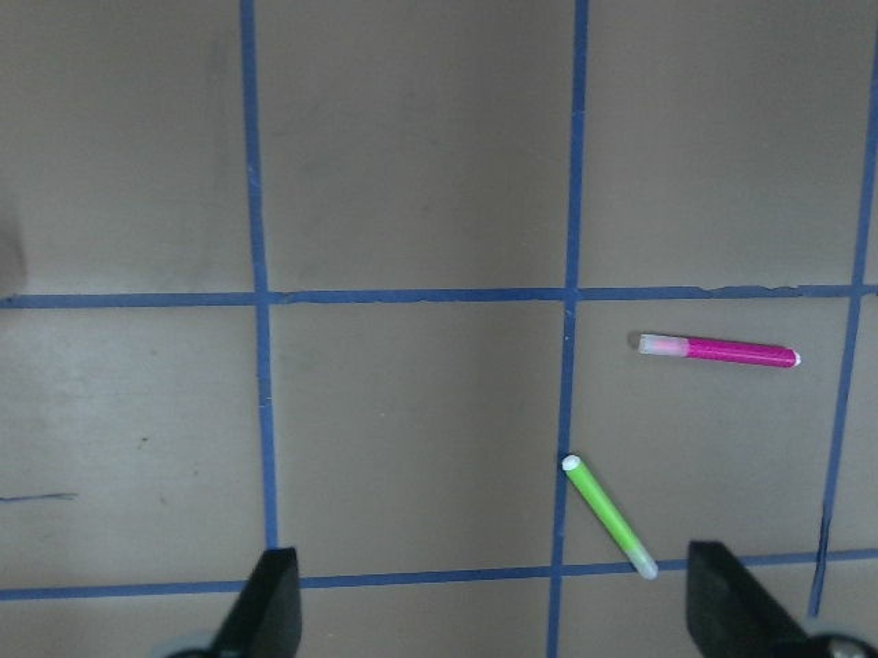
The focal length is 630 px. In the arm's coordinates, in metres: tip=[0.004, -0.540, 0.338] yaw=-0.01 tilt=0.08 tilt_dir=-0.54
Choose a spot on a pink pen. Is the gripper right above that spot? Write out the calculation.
Pink pen: at (666, 346)
Where the gripper would land: (426, 344)
Offset right in the image ~ 0.192 m
Offset up in the image ~ -0.005 m
Image right, in the arm's axes = (cos(yaw), sin(yaw)) = (cos(-0.01), sin(-0.01)) = (1.000, -0.010)
Image up, in the arm's axes = (-sin(yaw), cos(yaw)) = (0.010, 1.000)
Move = offset right * image right + offset up * image up = 0.192 * (1.000, -0.010) + (-0.005) * (0.010, 1.000) = (0.192, -0.007) m
New position = tip + move = (0.004, -0.540) + (0.192, -0.007) = (0.196, -0.547) m
Distance to move = sqrt(0.192**2 + (-0.007)**2) = 0.192 m
Lined up (within 0.02 m)? 0.192 >= 0.02, so no
